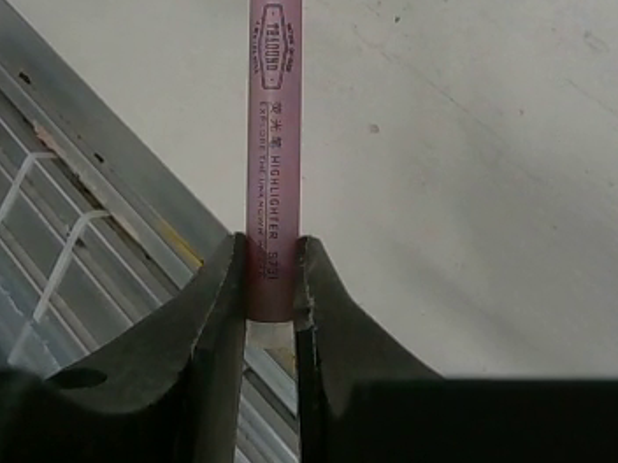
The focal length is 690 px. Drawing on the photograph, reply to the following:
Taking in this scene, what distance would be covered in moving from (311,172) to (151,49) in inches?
3.76

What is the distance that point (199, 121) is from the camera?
27.8 centimetres

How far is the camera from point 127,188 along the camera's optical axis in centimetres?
31.1

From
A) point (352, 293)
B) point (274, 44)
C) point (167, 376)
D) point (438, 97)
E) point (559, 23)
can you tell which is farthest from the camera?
point (352, 293)

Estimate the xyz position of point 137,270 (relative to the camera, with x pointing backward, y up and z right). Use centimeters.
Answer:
(-30.6, -1.7, -7.6)

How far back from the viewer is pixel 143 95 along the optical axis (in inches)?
11.52

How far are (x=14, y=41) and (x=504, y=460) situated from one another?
365 millimetres

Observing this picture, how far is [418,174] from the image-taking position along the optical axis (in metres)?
0.232

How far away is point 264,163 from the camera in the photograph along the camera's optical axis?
0.459 feet

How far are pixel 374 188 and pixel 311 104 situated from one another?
40 millimetres

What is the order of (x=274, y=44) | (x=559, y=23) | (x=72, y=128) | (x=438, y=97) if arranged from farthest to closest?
1. (x=72, y=128)
2. (x=438, y=97)
3. (x=559, y=23)
4. (x=274, y=44)

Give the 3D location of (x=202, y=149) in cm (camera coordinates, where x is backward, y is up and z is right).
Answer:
(-27.8, 3.3, -4.3)

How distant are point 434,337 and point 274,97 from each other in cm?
12.4

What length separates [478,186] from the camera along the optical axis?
22.2 centimetres

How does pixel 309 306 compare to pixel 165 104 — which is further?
pixel 165 104

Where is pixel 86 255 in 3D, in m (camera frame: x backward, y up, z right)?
(-0.320, -0.011, -0.103)

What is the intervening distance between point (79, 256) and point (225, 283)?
0.228m

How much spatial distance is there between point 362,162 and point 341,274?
1.61 inches

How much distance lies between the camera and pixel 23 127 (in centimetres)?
34.4

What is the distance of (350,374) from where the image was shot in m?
0.079

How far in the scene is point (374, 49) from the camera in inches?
9.35

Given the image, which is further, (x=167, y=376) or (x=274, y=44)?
(x=274, y=44)

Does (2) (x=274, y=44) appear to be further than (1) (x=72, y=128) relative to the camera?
No
